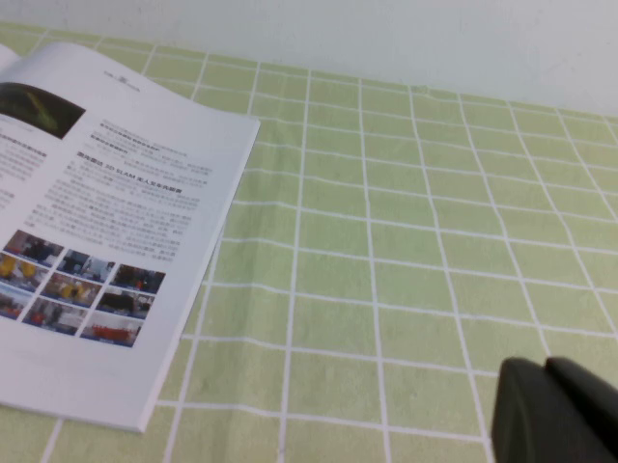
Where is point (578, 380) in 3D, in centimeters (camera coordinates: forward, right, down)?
(10.3, 4.7, 2.4)

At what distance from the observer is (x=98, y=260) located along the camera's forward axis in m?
0.33

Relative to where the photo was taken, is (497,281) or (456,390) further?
(497,281)

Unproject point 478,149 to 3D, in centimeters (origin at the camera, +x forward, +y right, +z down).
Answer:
(50.0, 14.5, -8.1)

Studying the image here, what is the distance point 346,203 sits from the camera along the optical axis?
0.41 meters

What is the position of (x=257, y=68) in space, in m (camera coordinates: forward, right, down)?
(0.555, -0.047, -0.167)

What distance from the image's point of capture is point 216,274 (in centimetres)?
34.0

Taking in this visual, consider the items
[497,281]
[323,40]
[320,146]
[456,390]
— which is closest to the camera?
[456,390]

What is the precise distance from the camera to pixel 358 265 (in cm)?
36.4

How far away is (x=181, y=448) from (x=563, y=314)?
23.7cm

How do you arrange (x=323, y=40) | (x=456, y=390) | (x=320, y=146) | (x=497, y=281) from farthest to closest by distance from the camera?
(x=323, y=40), (x=320, y=146), (x=497, y=281), (x=456, y=390)

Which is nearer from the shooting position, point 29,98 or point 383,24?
point 29,98

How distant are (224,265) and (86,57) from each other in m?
0.23

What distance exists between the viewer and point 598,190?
1.562 feet

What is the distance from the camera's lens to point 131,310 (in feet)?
1.02

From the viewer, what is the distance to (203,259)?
347 mm

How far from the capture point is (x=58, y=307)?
30.4cm

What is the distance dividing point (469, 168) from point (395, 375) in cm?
23.1

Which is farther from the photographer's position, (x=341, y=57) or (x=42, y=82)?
(x=341, y=57)

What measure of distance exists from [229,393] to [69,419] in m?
0.07

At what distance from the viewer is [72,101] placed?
418mm

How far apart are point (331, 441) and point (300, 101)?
33.0 cm

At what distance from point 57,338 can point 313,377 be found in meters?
0.13
